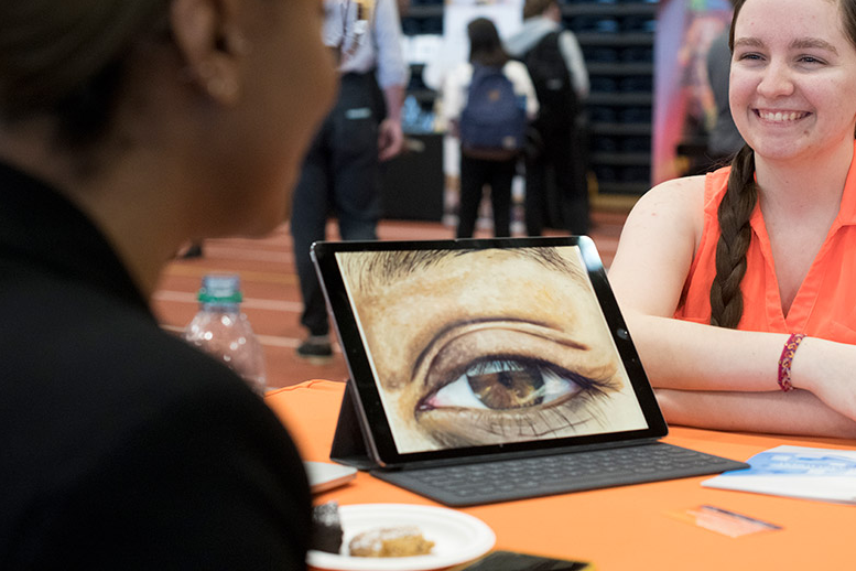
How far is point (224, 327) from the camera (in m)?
1.931
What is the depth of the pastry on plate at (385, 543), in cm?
103.1
